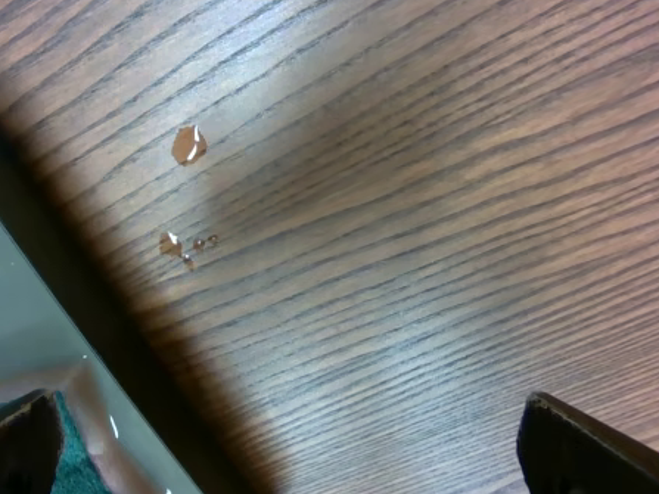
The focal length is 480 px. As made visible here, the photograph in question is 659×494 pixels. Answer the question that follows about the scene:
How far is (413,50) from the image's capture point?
173 mm

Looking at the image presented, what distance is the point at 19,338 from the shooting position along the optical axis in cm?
20.0

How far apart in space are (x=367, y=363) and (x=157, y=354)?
9.4cm

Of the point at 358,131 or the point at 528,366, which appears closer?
the point at 358,131

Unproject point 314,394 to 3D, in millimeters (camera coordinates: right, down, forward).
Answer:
(-7, 67, 220)

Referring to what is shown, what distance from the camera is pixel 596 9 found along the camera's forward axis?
0.567ft

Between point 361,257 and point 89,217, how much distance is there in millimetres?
112

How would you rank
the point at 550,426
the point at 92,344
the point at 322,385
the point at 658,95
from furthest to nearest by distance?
the point at 322,385, the point at 658,95, the point at 92,344, the point at 550,426

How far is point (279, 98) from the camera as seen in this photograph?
176 mm

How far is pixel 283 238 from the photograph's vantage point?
194mm

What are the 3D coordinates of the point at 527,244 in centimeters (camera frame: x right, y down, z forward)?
(7.9, -0.1, 20.1)

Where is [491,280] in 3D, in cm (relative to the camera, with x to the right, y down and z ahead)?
(6.7, 1.4, 20.6)

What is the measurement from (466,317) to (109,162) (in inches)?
6.31

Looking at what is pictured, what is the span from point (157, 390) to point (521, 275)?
159 millimetres

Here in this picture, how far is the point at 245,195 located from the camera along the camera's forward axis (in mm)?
187

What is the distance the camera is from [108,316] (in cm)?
18.6

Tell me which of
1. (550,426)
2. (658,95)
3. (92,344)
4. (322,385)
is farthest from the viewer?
(322,385)

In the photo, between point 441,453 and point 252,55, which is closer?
point 252,55

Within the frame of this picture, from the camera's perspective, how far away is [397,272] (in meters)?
0.202

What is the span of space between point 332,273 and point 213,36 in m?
0.102

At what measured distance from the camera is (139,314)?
20.1 cm

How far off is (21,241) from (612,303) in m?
0.231

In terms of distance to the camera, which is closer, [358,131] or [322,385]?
[358,131]
